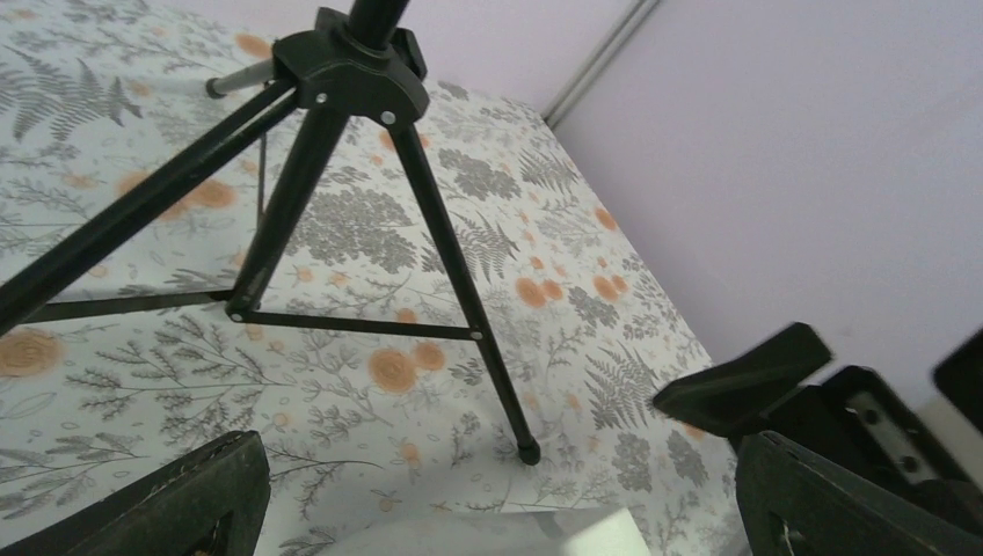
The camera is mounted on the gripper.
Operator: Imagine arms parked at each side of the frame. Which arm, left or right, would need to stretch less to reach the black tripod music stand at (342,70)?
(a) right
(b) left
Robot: b
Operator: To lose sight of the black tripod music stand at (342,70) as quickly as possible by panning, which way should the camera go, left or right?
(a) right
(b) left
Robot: a
